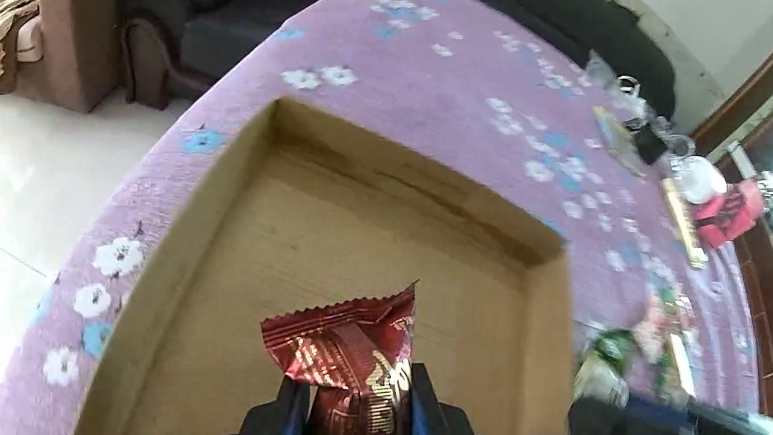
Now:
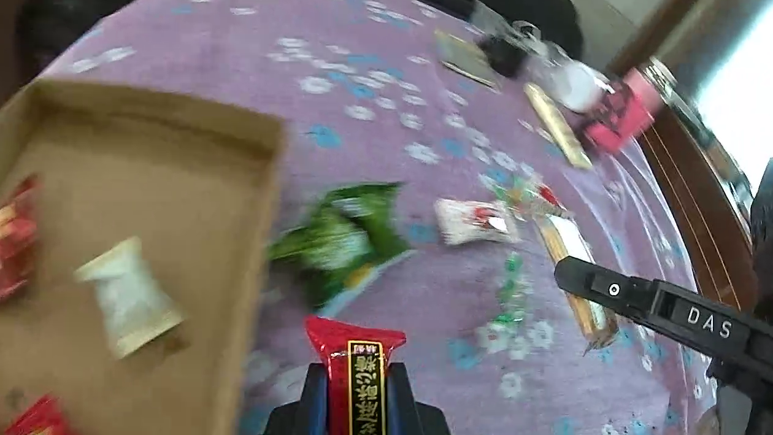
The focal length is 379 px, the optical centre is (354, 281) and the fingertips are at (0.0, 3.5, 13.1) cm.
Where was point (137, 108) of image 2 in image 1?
[407, 173]
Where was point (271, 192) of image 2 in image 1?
[543, 305]
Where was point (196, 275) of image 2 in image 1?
[475, 393]
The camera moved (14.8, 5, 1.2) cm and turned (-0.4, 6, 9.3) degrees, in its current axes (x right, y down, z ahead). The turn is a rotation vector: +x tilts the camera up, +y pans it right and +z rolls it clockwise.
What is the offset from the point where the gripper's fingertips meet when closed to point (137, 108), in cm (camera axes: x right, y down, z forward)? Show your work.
In image 1: (407, 173)
Lens distortion: too large to triangulate
Depth ≈ 20.1 cm
Right of the camera ≈ -14.4 cm
Down from the camera ≈ -11.5 cm
From the fingertips = (right, down, depth) − fingertips = (-14.4, -11.5, 20.1) − (0.0, 3.5, 13.1) = (-14.4, -15.0, 7.0) cm
Would the fingertips close on that exact spot? no
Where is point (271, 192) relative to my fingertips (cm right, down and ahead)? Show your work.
In image 1: (543, 305)
Lens distortion: too large to triangulate
Depth ≈ 20.4 cm
Right of the camera ≈ -4.6 cm
Down from the camera ≈ -5.0 cm
From the fingertips = (right, down, depth) − fingertips = (-4.6, -5.0, 20.4) − (0.0, 3.5, 13.1) = (-4.6, -8.5, 7.3) cm
Would the fingertips close on that exact spot? no
